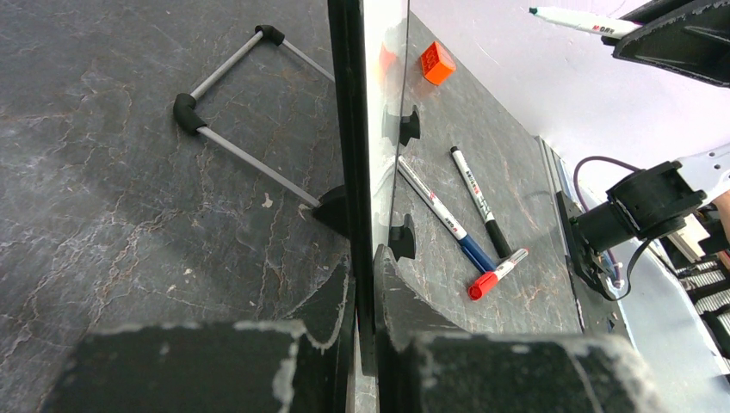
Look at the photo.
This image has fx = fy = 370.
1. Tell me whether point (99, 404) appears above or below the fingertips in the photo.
below
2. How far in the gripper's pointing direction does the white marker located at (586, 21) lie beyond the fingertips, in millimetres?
146 mm
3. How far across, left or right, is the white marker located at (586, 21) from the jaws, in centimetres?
13.2 cm to the right
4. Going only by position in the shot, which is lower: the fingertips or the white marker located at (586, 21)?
the fingertips
